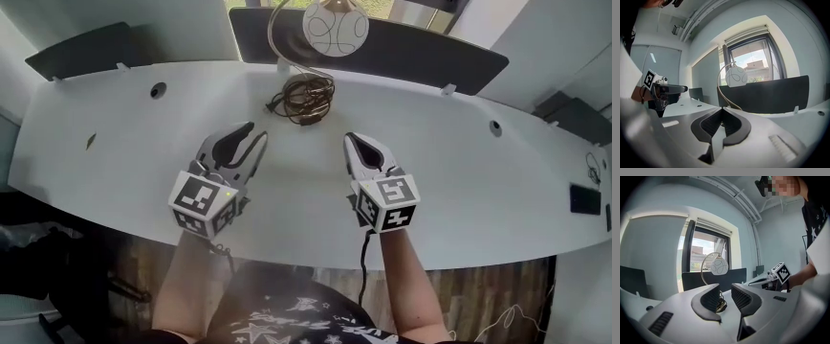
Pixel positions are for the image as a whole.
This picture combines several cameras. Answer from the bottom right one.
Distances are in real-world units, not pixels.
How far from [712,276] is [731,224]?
872 millimetres

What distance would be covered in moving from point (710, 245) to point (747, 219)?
1615mm

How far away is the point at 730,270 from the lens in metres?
0.53

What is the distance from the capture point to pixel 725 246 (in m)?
1.04

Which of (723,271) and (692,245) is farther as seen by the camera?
(692,245)

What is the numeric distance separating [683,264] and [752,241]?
5.510 feet

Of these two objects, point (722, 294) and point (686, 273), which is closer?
point (686, 273)

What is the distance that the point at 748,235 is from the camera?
1.19m

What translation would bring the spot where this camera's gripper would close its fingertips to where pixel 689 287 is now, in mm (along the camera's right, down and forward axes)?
(-273, 155, 185)

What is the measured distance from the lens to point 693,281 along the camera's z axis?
1.050 feet

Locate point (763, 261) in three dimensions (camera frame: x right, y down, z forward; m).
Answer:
(1.379, 0.056, 1.492)

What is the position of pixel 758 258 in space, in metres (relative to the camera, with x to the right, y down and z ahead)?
(1.092, -0.045, 1.444)

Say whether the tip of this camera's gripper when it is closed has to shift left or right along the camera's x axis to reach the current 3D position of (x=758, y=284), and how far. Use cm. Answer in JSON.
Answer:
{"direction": "right", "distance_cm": 13.1}

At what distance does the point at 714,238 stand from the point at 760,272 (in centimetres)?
143.8

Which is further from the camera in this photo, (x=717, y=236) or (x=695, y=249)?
(x=717, y=236)

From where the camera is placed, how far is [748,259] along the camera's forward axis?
0.99 meters

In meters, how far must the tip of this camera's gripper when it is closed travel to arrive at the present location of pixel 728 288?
0.47

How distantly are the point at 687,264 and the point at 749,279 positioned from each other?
3.846 feet

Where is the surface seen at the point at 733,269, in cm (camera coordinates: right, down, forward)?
(9.7, 11.2, 55.8)

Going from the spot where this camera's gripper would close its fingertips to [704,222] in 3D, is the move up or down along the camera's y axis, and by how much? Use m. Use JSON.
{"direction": "up", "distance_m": 0.636}

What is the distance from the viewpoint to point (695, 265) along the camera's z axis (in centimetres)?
71.0

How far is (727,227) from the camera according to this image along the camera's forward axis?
0.84m

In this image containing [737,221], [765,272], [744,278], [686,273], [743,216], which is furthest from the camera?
[765,272]

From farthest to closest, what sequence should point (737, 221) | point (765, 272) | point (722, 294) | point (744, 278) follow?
point (765, 272) > point (737, 221) > point (744, 278) > point (722, 294)

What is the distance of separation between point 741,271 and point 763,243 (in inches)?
64.70

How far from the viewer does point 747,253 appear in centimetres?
96.0

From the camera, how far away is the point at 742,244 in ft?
2.84
